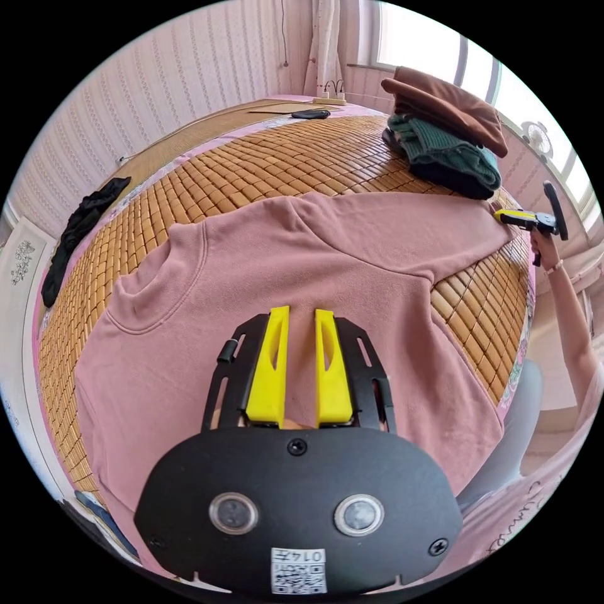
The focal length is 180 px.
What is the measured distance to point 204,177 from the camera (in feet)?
0.984

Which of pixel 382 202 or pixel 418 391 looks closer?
pixel 418 391

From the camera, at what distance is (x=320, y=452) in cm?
4.4

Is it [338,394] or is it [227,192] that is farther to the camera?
[227,192]

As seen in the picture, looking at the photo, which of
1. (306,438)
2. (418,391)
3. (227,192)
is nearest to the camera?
(306,438)

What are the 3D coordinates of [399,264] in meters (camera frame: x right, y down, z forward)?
(0.121, -0.057, 0.203)

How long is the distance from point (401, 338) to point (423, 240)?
16.4 centimetres

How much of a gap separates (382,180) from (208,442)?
43.4cm

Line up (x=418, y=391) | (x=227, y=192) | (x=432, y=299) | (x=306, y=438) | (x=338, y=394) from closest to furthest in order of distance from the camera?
(x=306, y=438) < (x=338, y=394) < (x=418, y=391) < (x=432, y=299) < (x=227, y=192)

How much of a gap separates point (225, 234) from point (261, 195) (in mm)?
118

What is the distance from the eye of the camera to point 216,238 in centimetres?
20.1

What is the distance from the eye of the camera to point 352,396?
0.225 ft

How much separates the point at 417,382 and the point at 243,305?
0.200m

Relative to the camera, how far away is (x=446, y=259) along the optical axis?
20.4 centimetres

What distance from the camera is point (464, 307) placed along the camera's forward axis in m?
0.191

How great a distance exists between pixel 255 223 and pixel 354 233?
0.134 m

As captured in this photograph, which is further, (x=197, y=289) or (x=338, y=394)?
(x=197, y=289)

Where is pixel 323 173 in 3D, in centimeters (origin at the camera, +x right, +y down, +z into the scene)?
(3.5, -26.4, 28.5)

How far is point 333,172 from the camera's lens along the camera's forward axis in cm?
28.7

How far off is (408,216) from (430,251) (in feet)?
0.256

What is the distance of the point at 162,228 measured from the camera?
24.8cm

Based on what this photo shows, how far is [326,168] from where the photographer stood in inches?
11.57

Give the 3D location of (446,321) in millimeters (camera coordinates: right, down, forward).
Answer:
(184, 16, 187)
